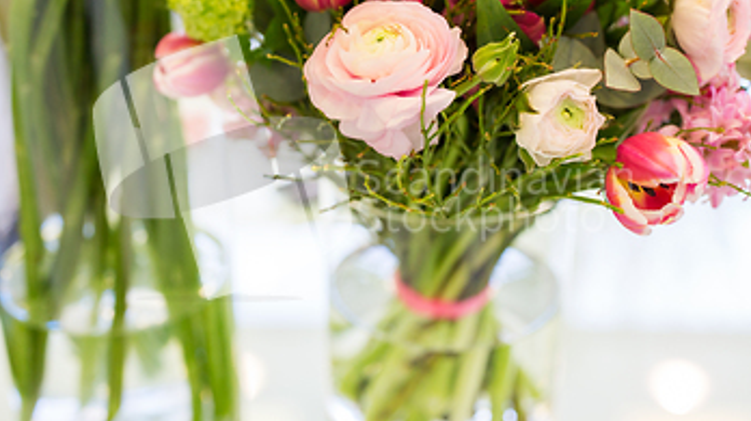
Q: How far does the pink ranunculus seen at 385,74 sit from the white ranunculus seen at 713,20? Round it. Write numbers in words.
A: Sixteen centimetres.
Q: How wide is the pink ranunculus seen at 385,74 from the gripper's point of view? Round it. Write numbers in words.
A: Seven centimetres.
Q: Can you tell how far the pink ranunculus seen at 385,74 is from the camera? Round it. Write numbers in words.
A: Fifty-six centimetres.
